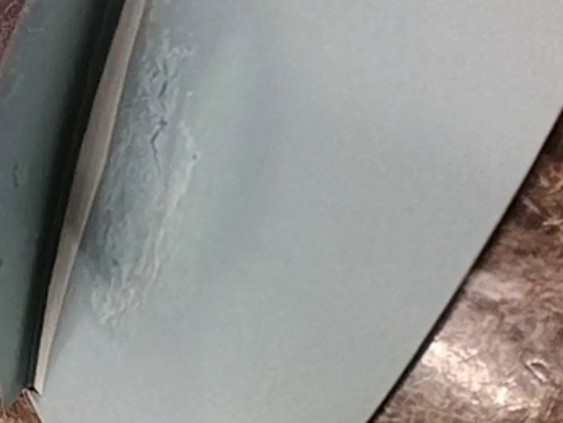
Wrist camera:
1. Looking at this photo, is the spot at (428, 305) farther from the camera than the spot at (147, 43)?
no
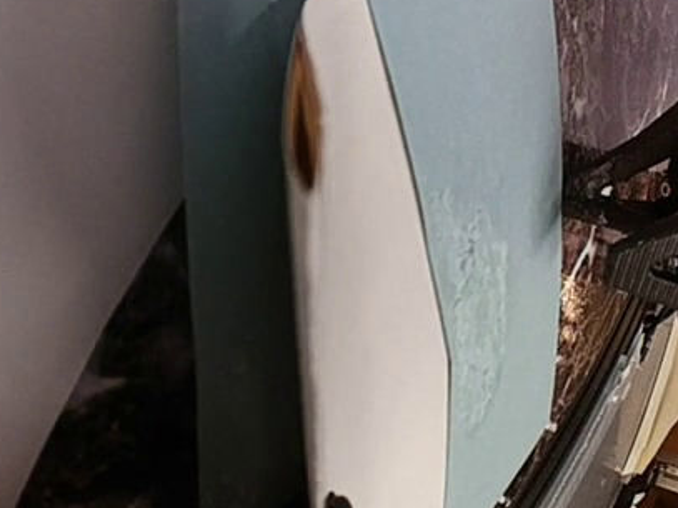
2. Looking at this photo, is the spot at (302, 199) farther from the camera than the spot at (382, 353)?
no
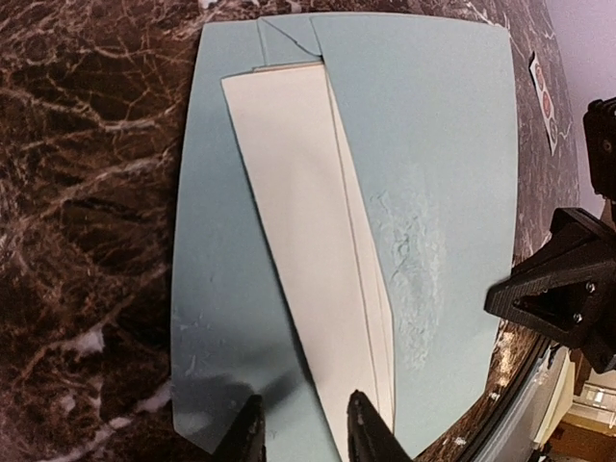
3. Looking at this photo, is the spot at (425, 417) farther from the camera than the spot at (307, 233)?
yes
